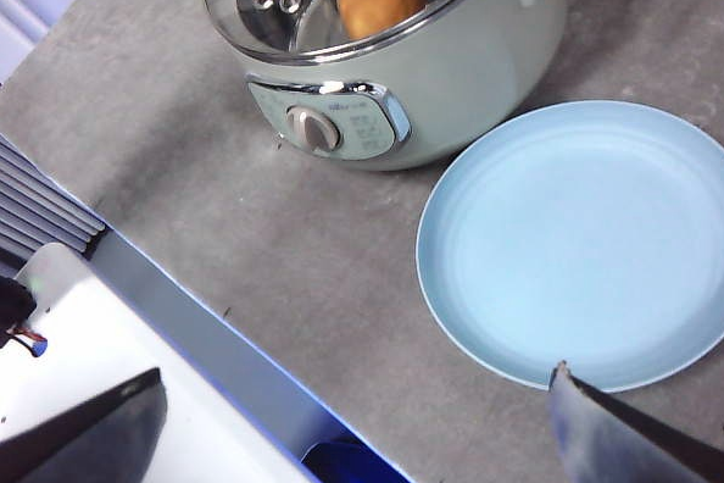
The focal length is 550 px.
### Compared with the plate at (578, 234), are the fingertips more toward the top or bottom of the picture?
Bottom

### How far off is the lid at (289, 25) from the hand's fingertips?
378 millimeters

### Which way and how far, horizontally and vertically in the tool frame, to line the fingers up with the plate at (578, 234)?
Right: 145 millimeters, down: 34 millimeters

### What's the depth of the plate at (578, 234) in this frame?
364 millimeters

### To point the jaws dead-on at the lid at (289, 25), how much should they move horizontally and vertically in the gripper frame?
Left: 54 millimeters, up: 100 millimeters

